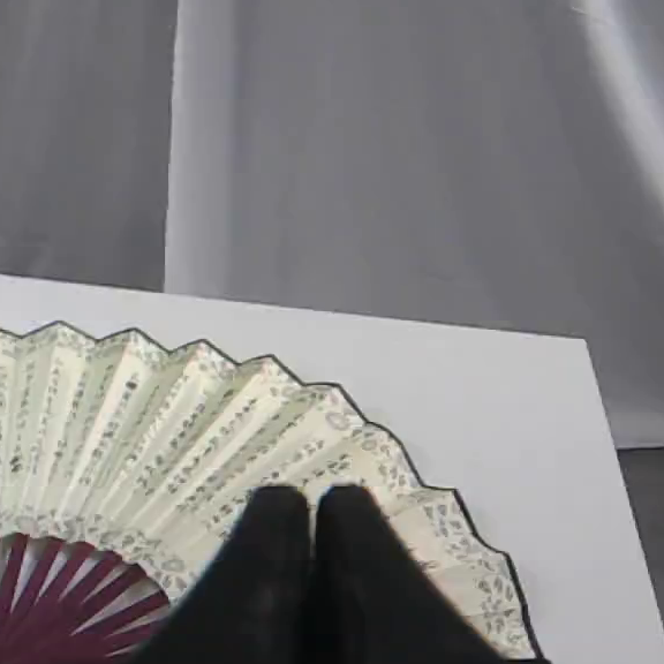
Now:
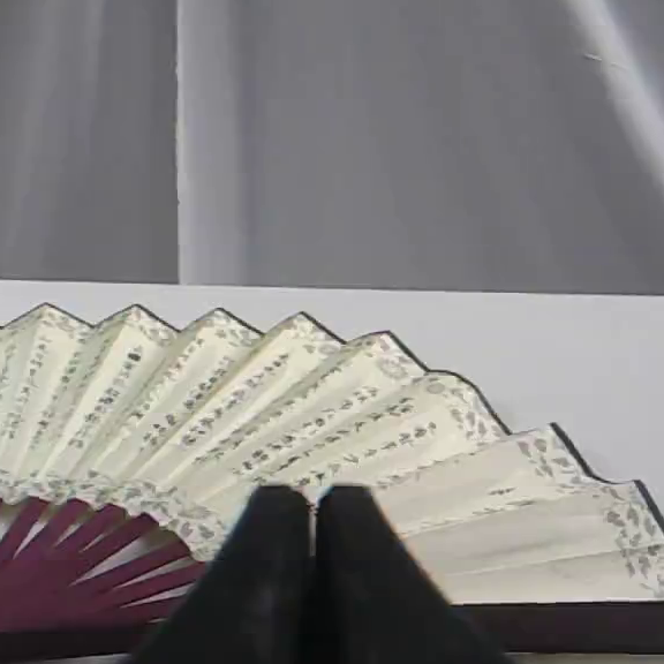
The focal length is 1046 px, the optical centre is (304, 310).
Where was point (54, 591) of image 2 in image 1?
[70, 633]
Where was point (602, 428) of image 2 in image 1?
[495, 486]
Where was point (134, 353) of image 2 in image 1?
[131, 381]
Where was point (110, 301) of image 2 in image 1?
[108, 309]
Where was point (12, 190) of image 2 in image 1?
[13, 82]
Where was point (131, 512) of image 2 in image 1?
[127, 559]
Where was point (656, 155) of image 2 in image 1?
[623, 104]
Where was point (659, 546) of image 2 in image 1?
[513, 610]
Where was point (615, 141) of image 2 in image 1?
[586, 88]
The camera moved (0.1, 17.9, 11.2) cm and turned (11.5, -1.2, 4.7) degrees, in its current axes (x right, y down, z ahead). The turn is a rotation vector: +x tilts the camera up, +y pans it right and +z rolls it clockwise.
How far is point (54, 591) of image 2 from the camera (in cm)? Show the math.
Match in image 1: (70, 633)
Lens distortion: small
Without the rotation = (70, 633) rotated by (-11.5, 1.2, -4.7) degrees = (112, 899)
Parallax in y = 899 - 591 = 308 px
Pixels from centre = 899 - 310 = 589 px
Depth = (focal length * move down - pixels from centre * move ahead) / parallax = (1046 * 17.9 - 589 * 11.2) / 308 = (18723.4 - 6596.8) / 308 = 12126.6 / 308 = 39.4 cm
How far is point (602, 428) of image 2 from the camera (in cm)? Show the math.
Match in image 1: (495, 486)
Lens distortion: small
Without the rotation = (495, 486) rotated by (-11.5, 1.2, -4.7) degrees = (553, 695)
Parallax in y = 695 - 428 = 267 px
Pixels from centre = 695 - 310 = 385 px
Depth = (focal length * move down - pixels from centre * move ahead) / parallax = (1046 * 17.9 - 385 * 11.2) / 267 = (18723.4 - 4312) / 267 = 14411.4 / 267 = 54.0 cm
